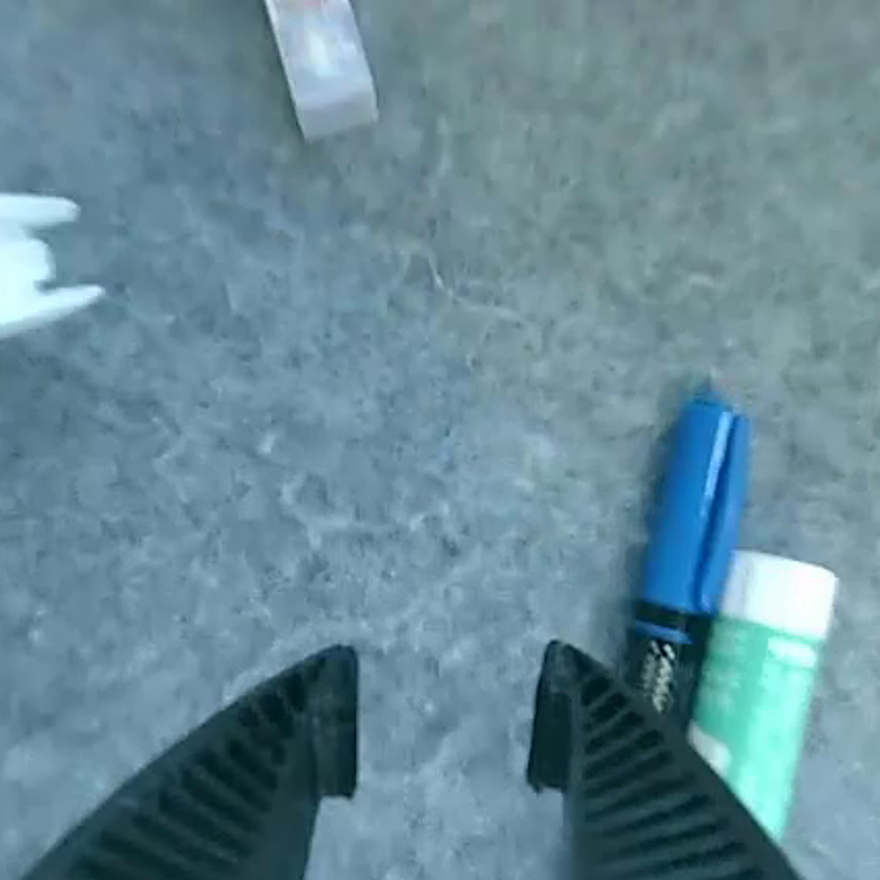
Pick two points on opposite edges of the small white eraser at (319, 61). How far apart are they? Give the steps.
Actual span ≈ 1.6 cm
Endpoints: (285, 71), (362, 49)
Span in pixels = sqrt((362 - 285)^2 + (71 - 49)^2) = 80 px
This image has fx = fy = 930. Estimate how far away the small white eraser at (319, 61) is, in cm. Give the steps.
Distance from the camera = focal length * actual span / span in pixels = 930 * 1.6 / 80 = 18.6 cm
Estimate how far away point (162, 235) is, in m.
0.192
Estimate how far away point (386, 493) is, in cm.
18.5
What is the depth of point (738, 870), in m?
0.087
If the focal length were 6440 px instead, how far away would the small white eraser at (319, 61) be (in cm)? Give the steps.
Distance from the camera = focal length * actual span / span in pixels = 6440 * 1.6 / 80 = 128.8 cm
